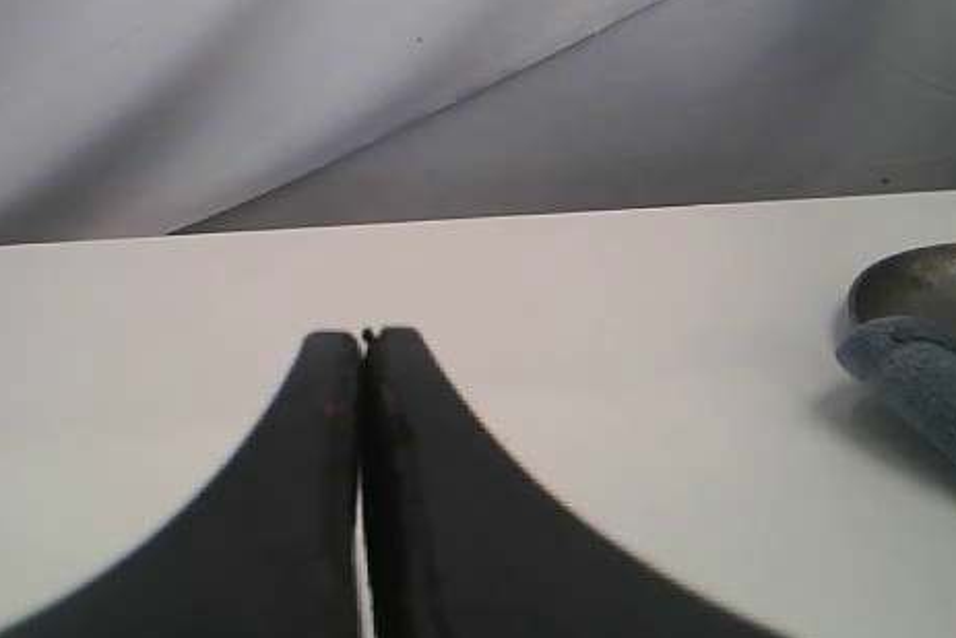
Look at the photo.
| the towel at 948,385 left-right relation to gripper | Right. |
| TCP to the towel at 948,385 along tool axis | 7.7 inches. |
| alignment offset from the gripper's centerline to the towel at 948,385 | 7.8 inches right / 4.5 inches down. |
